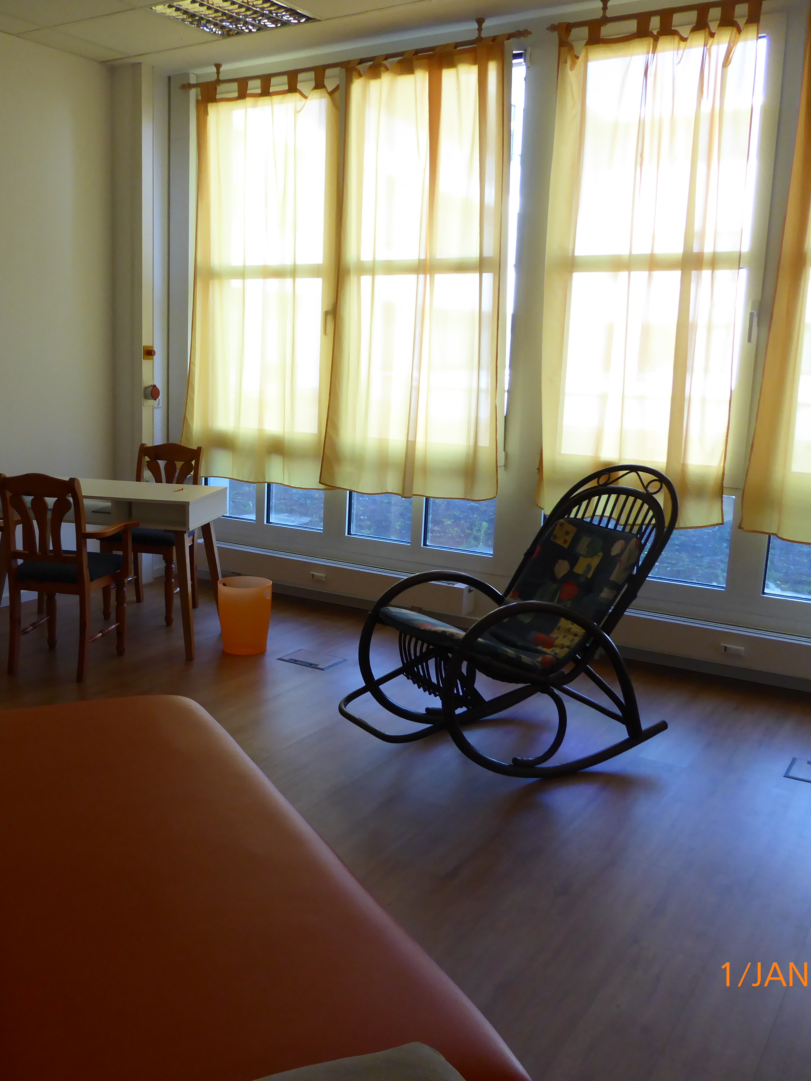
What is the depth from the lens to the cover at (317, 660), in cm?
493.2
